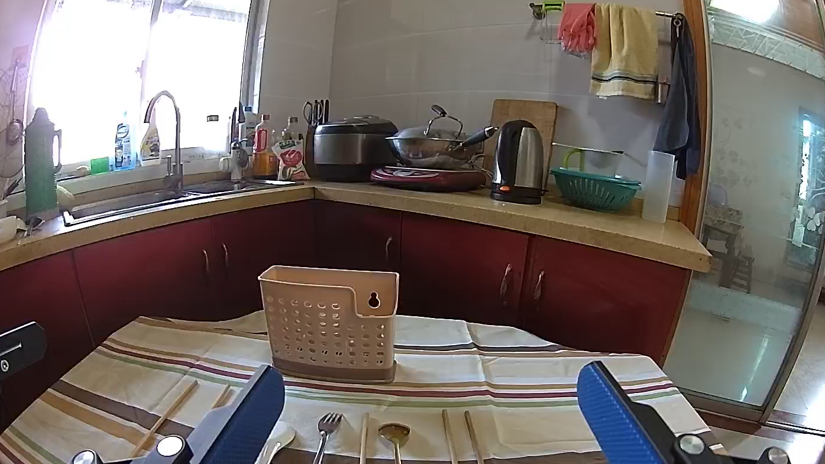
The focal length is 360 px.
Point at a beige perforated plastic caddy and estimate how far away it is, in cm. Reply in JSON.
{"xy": [329, 321], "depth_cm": 46.2}
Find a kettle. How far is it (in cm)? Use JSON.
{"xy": [520, 152], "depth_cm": 93.3}
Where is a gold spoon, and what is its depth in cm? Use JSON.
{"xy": [395, 432], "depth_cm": 39.8}
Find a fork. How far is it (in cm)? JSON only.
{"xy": [329, 422], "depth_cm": 40.5}
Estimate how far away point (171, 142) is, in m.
1.16
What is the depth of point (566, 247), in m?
0.77
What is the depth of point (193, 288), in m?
0.83
